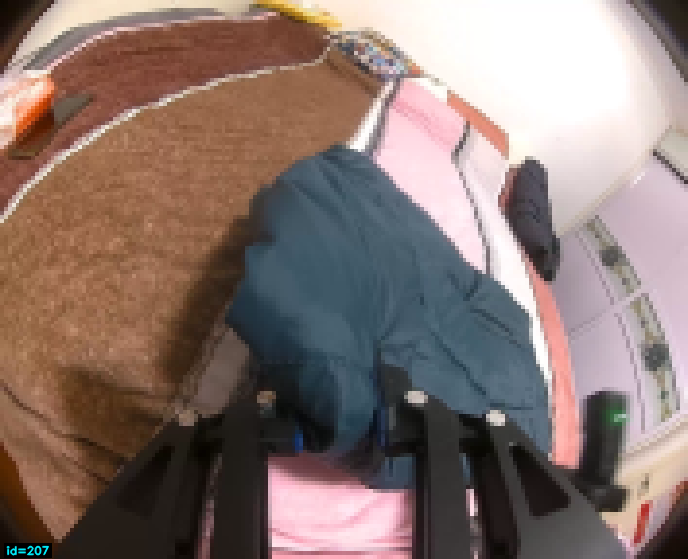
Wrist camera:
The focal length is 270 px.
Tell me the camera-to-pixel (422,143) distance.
about 76.3 cm
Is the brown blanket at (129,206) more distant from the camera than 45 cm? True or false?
false
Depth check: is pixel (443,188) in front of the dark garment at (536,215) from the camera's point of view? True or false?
true
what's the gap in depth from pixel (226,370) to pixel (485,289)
about 7.9 cm
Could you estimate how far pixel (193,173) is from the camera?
about 23.7 cm
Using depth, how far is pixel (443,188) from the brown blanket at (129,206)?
about 65.3 cm
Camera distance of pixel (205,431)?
about 6.3 cm
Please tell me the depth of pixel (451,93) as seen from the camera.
about 106.2 cm
